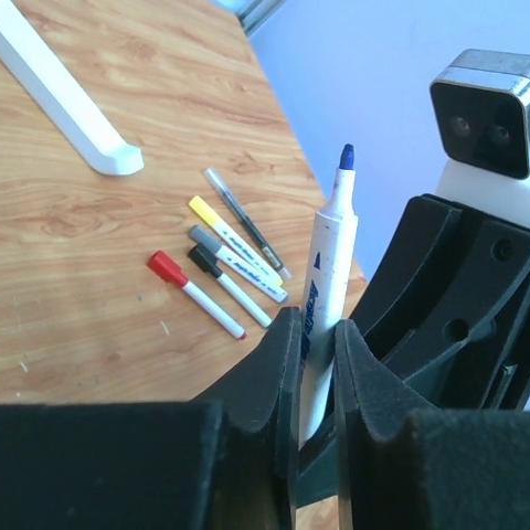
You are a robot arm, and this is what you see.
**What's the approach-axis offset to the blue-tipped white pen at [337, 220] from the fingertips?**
Measured along the approach axis, the fingertips are short of the blue-tipped white pen at [337, 220] by 1.6 centimeters.

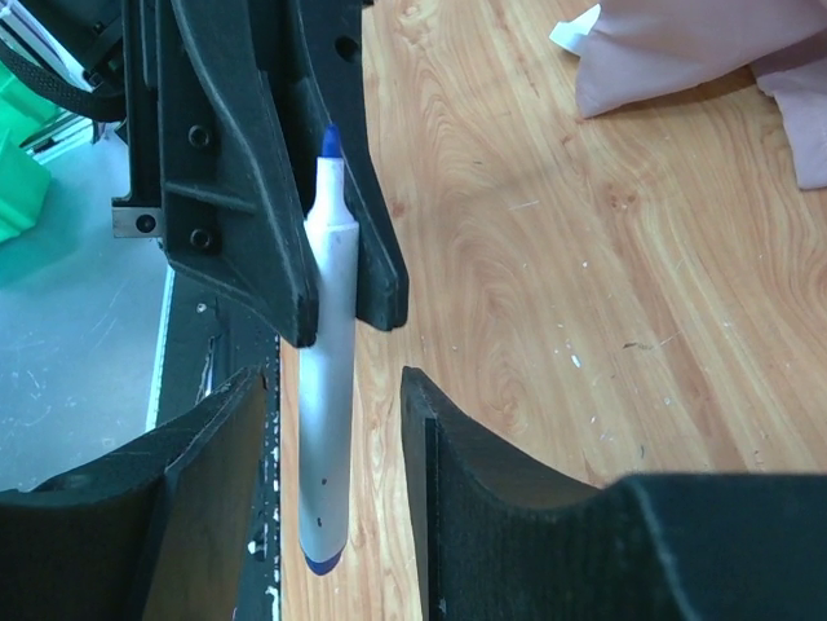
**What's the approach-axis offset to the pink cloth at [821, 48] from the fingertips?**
Measured along the approach axis, the fingertips are short of the pink cloth at [821, 48] by 27.4 centimeters.

